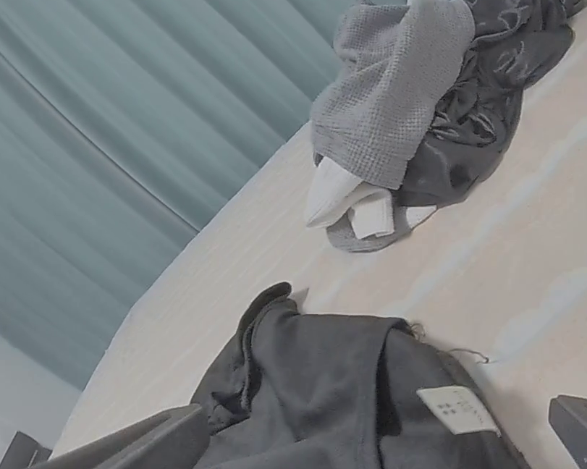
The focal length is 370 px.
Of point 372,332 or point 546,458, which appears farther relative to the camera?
point 372,332

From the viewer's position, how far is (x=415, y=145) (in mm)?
231

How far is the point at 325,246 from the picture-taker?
0.377 meters

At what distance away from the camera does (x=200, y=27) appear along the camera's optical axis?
1.358 m

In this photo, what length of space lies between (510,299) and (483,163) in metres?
0.112

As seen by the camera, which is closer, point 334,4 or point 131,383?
point 131,383

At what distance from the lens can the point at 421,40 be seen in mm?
238

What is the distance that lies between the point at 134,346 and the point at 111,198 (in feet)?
3.272

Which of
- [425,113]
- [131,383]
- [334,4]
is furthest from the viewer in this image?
[334,4]

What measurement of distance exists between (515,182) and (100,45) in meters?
1.690

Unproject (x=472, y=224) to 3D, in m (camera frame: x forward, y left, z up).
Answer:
(0.216, -0.111, 0.006)

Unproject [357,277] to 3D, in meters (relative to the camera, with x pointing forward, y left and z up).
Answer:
(0.286, -0.049, -0.034)

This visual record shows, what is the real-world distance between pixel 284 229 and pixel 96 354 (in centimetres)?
221.9

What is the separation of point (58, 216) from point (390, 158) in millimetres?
1982

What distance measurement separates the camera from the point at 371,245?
288mm

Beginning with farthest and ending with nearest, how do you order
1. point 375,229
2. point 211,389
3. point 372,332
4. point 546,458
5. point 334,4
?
point 334,4 → point 211,389 → point 375,229 → point 372,332 → point 546,458

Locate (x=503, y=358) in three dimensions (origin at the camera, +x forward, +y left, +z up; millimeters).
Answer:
(142, -89, -55)

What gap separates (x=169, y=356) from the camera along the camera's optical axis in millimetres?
581

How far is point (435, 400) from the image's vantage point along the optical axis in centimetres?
13.8

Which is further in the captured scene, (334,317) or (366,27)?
(366,27)

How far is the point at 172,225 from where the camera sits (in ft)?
5.757

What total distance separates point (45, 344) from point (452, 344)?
272.1cm

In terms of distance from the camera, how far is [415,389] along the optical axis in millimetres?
153
